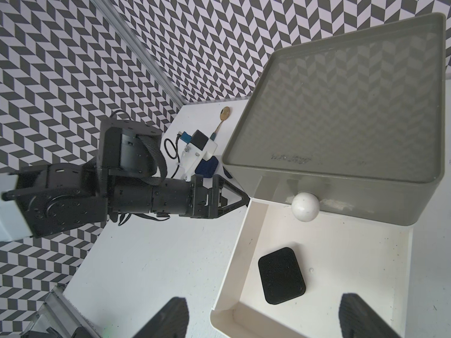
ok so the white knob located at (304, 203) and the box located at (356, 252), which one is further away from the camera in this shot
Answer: box
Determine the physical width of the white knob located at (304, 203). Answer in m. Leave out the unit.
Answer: 0.027
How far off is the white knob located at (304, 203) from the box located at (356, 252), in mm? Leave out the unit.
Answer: 129
